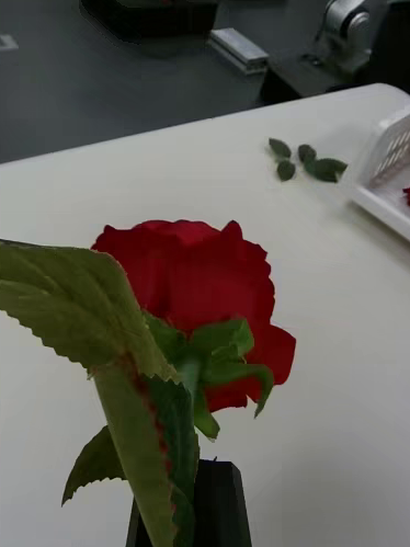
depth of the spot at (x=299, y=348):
46.3 cm
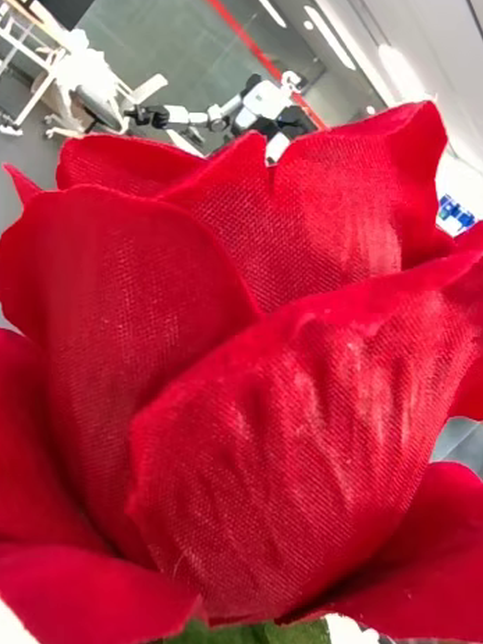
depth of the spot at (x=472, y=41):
400.8 cm
